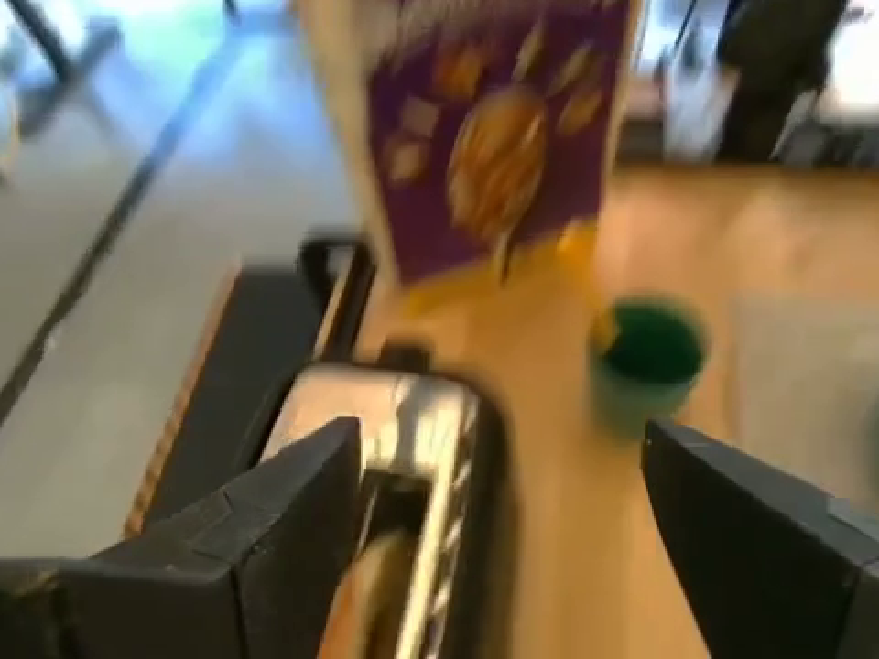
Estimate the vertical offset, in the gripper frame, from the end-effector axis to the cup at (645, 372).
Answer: down 4.9 in
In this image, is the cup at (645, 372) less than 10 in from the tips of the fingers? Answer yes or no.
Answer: no
